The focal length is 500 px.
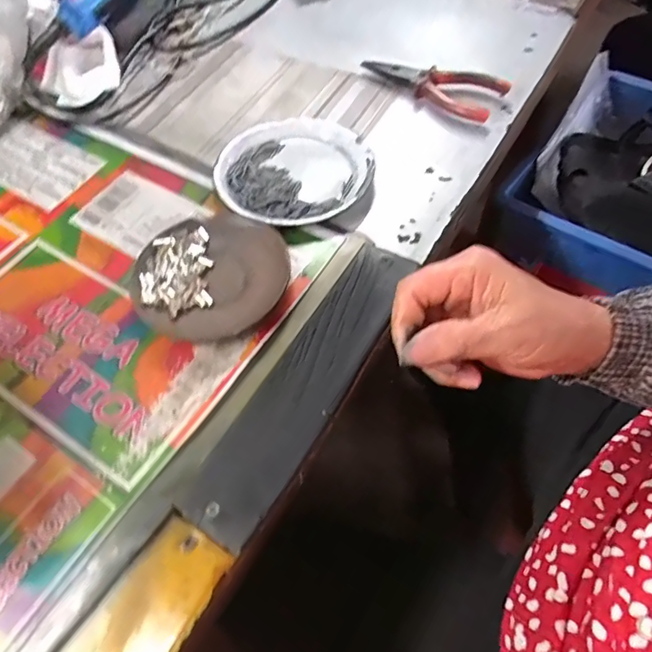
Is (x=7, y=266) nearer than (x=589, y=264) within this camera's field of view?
Yes

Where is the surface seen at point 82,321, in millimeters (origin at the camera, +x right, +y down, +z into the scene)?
(-181, -3, 368)

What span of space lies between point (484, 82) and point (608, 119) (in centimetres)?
30.9

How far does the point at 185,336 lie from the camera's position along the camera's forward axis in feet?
1.150

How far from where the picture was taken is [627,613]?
0.845 feet

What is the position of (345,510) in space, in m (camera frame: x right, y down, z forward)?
(0.028, 0.266, 0.716)

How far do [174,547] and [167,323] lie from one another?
148mm

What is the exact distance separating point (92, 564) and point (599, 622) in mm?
281

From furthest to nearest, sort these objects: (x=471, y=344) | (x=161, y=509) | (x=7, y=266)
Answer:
1. (x=7, y=266)
2. (x=161, y=509)
3. (x=471, y=344)

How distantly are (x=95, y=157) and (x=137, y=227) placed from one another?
0.110 meters

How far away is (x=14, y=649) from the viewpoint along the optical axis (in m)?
0.256

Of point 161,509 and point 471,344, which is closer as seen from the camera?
point 471,344

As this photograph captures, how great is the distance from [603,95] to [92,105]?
61.5 cm

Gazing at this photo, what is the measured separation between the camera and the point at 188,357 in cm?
34.5

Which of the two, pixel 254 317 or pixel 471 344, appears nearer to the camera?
pixel 471 344

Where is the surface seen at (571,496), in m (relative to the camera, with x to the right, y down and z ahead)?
(0.183, 0.127, 0.372)

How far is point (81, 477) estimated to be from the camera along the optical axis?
305 mm

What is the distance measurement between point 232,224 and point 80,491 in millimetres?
213

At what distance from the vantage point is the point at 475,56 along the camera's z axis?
657 millimetres

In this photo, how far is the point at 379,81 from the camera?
50.5 cm

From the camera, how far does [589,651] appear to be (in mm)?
273

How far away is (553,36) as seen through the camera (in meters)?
0.545

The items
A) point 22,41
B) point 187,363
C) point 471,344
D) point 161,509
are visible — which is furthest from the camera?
point 22,41
